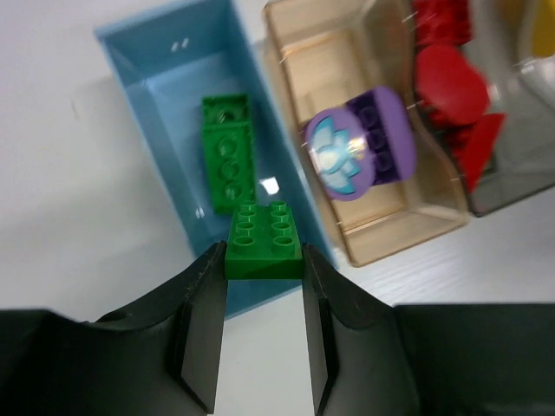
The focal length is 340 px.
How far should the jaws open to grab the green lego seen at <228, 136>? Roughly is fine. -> 3 cm
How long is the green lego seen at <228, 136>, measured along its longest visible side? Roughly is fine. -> 8 cm
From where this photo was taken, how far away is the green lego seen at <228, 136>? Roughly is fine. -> 22 cm
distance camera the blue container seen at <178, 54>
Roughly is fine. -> 22 cm
